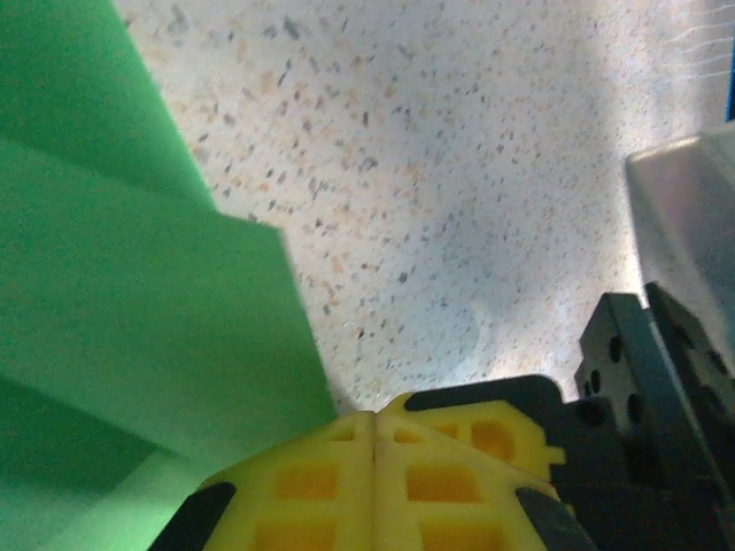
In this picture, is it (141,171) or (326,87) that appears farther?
(326,87)

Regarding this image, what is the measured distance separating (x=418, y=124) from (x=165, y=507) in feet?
0.39

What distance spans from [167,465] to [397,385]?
0.241 feet

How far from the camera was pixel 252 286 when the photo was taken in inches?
4.02

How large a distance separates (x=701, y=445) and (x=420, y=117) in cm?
10.9

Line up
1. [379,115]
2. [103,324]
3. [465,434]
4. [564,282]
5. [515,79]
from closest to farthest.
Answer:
[103,324] < [465,434] < [379,115] < [515,79] < [564,282]

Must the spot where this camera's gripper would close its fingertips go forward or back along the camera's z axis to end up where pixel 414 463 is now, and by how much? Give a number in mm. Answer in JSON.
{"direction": "back", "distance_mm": 22}

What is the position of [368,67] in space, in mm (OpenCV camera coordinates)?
(0, -56, 121)

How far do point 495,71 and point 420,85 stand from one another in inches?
1.77

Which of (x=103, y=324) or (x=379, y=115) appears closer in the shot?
(x=103, y=324)

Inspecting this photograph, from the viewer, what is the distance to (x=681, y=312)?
113 mm

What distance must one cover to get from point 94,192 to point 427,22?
0.11 m

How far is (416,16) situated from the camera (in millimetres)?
132

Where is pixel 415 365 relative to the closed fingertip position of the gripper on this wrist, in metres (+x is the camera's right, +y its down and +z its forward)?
(0.015, -0.004, 0.055)

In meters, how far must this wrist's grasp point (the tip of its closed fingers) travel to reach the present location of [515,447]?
0.03

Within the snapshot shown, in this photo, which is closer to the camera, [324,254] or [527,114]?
[324,254]

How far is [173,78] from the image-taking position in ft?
0.28

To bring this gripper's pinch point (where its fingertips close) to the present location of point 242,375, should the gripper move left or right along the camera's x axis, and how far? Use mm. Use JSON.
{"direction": "left", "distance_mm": 30}

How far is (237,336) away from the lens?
0.10 meters

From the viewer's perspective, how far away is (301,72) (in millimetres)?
107

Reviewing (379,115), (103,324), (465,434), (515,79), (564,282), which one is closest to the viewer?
(103,324)

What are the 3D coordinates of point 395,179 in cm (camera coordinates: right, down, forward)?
(0.8, -2.8, 13.3)

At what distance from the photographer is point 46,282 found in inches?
2.89

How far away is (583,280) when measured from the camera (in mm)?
247

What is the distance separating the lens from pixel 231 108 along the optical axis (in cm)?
9.5

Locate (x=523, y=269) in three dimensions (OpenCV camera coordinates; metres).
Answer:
(0.068, -0.002, 0.195)

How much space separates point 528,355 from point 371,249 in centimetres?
11.7
